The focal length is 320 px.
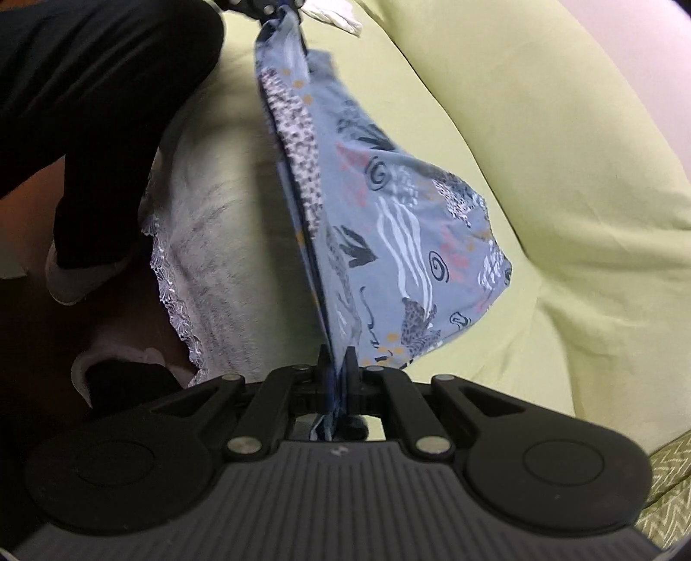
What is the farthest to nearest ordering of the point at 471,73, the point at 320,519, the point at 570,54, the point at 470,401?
the point at 471,73
the point at 570,54
the point at 470,401
the point at 320,519

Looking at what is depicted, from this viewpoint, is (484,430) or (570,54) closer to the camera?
(484,430)

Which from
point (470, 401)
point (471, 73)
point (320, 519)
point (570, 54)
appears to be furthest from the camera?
point (471, 73)

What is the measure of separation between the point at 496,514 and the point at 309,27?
2.056ft

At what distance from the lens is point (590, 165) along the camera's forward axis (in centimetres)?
43.1

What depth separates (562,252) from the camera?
52.7 centimetres

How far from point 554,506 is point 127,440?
0.083 m

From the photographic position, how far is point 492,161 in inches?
22.44

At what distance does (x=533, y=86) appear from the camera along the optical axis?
465mm

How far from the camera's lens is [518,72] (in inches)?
18.72

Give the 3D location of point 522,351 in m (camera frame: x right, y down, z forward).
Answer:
(0.267, 0.099, 0.432)

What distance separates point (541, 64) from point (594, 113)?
0.147 metres

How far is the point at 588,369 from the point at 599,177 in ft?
1.223

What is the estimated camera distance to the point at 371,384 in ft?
0.333

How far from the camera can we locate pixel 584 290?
516mm

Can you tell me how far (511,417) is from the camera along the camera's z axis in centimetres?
6.2

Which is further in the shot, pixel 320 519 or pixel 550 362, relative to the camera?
pixel 550 362

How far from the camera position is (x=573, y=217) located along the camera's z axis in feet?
1.585

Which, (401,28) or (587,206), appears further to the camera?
(401,28)

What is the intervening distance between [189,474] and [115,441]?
0.021m

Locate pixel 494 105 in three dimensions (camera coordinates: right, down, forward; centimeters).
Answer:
(29.9, -36.5, 53.0)

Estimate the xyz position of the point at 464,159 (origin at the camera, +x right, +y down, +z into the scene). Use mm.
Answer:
(223, -239, 550)

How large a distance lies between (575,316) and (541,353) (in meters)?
0.134
